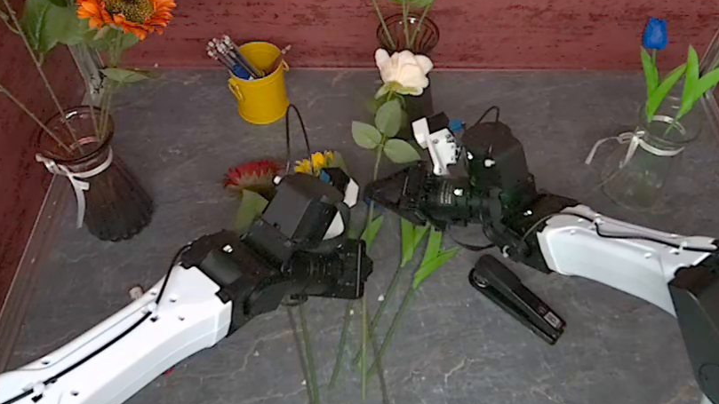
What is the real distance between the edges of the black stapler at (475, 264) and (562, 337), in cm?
15.2
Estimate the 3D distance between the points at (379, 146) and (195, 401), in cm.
41.6
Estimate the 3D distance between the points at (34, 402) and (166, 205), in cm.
62.2
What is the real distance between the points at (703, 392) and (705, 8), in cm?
83.5
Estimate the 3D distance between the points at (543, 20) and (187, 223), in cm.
72.0
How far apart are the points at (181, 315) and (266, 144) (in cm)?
62.6
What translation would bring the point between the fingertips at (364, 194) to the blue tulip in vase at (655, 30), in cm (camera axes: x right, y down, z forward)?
40.1, -22.4, 2.6
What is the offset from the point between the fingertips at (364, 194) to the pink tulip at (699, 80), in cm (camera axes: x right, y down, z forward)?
47.8, -15.7, 5.6
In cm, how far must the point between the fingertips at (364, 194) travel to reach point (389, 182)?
4.5
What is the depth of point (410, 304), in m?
0.94
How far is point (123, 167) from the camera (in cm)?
94.0
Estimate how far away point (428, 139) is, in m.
0.84
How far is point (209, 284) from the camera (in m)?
0.55
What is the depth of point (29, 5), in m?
0.81
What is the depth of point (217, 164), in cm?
109.5
